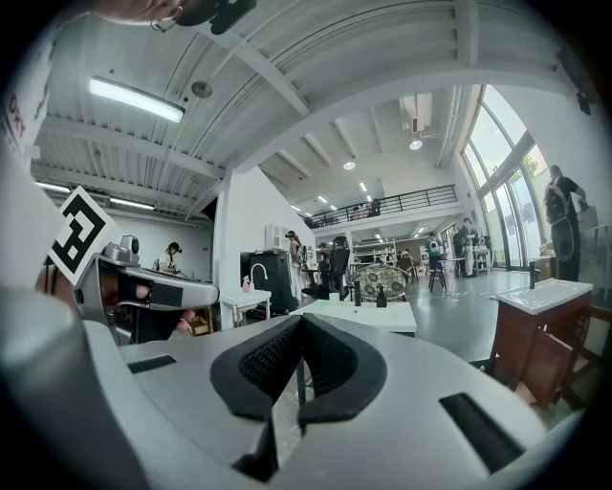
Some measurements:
Operator: Ranking the surface at x=232, y=233 and the surface at x=323, y=118 by distance from the camera, which comes out farther?
A: the surface at x=323, y=118
B: the surface at x=232, y=233
Robot: B
Operator: Ranking the surface at x=358, y=272 and the surface at x=285, y=277 by distance from the camera, which comes out farther?
A: the surface at x=285, y=277
B: the surface at x=358, y=272
Robot: A
Operator: Ranking the surface at x=378, y=312 and the surface at x=389, y=157 by distance from the camera, which comes out farther?
A: the surface at x=389, y=157
B: the surface at x=378, y=312
Robot: A
Operator: Depth estimate for the surface at x=317, y=114, please.
A: 124 centimetres
B: 238 centimetres
Robot: A
